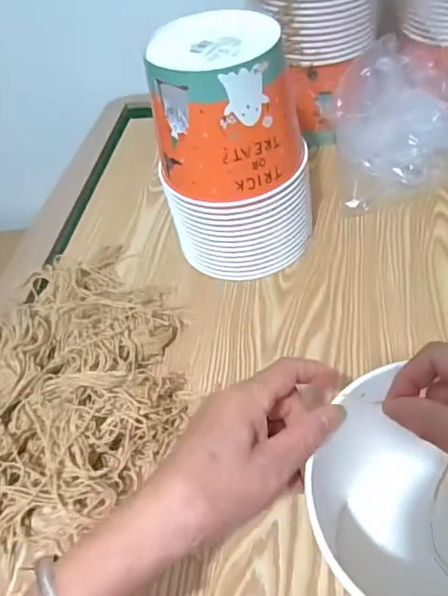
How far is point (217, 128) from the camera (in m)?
0.499
